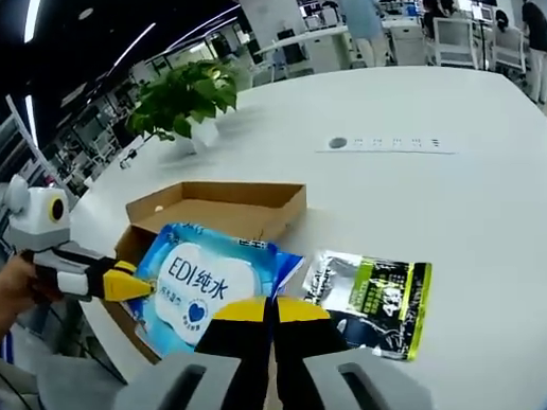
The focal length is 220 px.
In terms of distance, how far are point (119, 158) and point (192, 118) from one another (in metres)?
1.186

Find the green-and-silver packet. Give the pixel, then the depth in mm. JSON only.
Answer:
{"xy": [374, 301], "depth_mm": 222}

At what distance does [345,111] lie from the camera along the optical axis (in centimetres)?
53.9

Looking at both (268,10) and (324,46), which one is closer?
(324,46)

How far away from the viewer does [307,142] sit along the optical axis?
19.54 inches

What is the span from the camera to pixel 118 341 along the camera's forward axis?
0.292 metres

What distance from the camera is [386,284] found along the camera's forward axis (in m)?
0.230

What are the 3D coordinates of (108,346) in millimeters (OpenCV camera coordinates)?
(-329, 290, 286)

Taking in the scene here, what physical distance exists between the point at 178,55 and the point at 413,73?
6.518 meters

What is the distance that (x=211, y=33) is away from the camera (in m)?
4.630

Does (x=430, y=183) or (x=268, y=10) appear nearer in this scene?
(x=430, y=183)

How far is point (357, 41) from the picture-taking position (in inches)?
75.51

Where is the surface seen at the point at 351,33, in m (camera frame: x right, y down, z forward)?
(0.905, -1.963, 1.888)

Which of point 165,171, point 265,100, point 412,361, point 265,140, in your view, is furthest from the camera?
point 265,100

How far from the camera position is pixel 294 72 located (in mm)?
3678

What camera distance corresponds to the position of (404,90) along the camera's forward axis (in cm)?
52.2

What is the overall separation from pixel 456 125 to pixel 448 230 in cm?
29.3

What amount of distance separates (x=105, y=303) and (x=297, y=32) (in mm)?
5784
